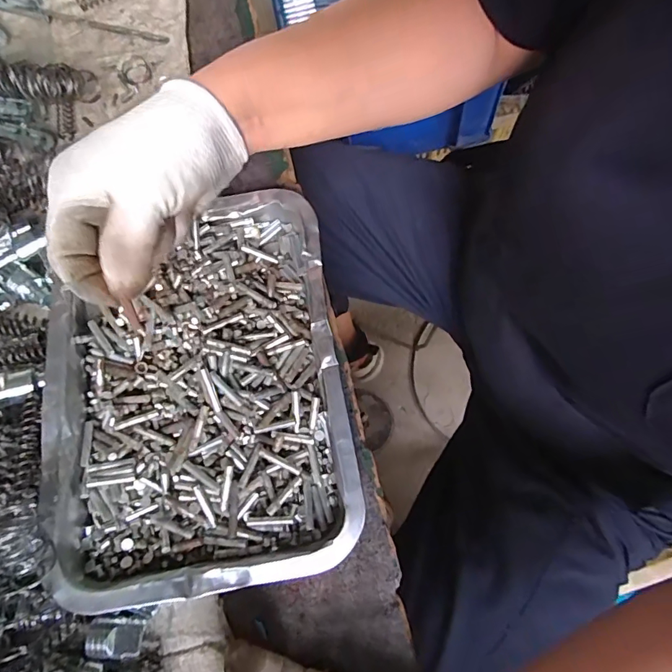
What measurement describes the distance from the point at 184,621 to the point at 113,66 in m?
0.440

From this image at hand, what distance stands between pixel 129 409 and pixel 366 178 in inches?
13.23

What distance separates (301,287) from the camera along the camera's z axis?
30.9cm

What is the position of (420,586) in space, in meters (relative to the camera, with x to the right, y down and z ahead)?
(0.068, 0.202, 0.360)

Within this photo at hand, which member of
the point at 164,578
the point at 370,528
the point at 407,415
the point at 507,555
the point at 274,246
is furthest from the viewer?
the point at 407,415

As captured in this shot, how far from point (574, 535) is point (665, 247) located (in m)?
0.282

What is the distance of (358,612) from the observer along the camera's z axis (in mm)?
265

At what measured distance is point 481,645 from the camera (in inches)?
13.08

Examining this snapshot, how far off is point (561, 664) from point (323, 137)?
34.9 centimetres

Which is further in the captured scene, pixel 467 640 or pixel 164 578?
pixel 467 640

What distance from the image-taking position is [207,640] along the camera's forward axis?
263mm

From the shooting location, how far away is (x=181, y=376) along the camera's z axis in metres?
0.281

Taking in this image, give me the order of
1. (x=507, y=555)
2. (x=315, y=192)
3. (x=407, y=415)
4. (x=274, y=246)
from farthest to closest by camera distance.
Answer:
(x=407, y=415), (x=315, y=192), (x=507, y=555), (x=274, y=246)

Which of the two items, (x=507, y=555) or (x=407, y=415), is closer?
(x=507, y=555)

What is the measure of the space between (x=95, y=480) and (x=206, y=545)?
77 mm

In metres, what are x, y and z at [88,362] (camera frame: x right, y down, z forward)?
(-0.164, 0.017, 0.296)

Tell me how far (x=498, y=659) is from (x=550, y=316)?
260 mm

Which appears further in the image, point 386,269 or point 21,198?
point 386,269

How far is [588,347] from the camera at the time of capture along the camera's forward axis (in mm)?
245

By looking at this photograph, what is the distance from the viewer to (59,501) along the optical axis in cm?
25.8

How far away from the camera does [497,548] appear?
0.364 metres

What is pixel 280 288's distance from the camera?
312 mm

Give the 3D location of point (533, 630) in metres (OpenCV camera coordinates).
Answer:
(0.155, 0.232, 0.349)
